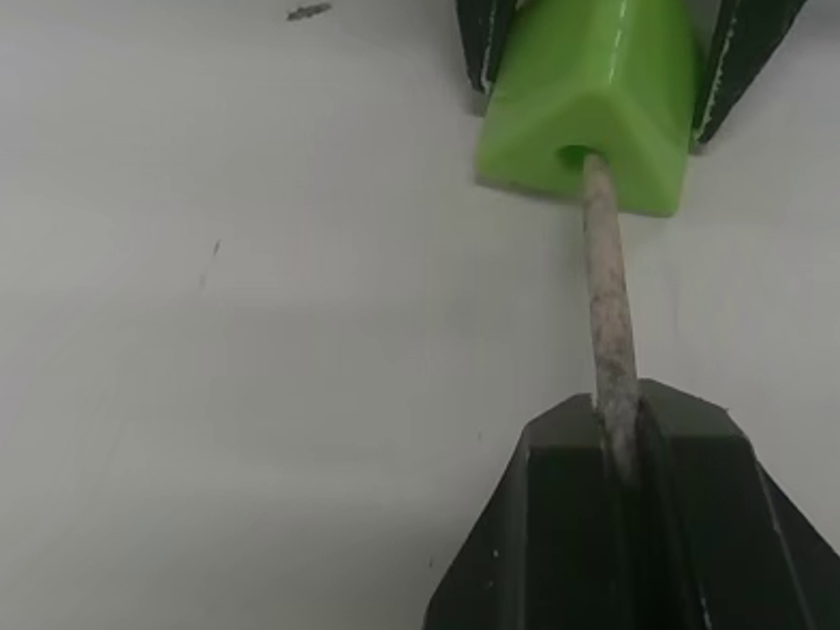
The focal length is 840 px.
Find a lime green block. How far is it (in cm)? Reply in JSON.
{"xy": [599, 63], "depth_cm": 11.1}
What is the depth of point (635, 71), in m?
0.114
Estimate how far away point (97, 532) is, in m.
0.109
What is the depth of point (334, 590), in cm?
10.5
